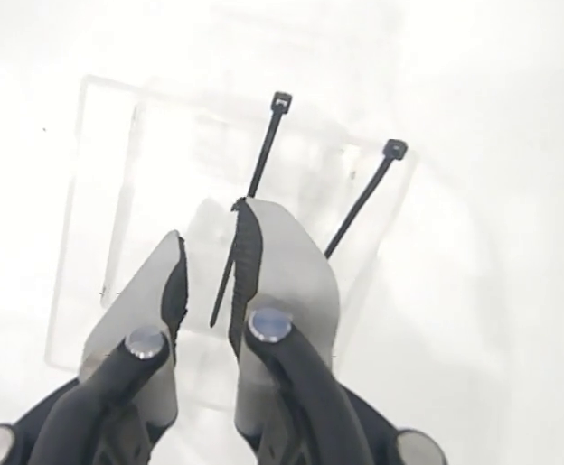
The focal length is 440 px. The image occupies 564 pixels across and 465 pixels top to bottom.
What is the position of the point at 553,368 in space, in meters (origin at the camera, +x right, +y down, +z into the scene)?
(0.101, 0.052, 0.174)

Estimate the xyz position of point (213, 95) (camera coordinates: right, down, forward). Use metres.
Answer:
(-0.024, -0.049, 0.144)

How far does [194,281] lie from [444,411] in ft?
0.372

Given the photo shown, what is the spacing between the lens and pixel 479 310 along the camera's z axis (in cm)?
16.8

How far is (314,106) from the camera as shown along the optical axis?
14.8cm

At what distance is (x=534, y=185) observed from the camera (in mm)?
158

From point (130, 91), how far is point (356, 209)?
90 millimetres

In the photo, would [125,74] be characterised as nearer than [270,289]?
No

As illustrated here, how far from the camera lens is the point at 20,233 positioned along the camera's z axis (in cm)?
15.0

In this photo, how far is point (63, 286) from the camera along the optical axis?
0.511 ft

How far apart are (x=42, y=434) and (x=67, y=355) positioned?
0.116 meters

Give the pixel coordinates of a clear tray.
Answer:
(99, 221)

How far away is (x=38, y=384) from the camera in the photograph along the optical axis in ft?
0.543

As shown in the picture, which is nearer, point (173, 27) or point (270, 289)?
point (270, 289)

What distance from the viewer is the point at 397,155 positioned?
0.109m

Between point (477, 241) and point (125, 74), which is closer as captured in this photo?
point (125, 74)

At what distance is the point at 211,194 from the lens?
152 millimetres
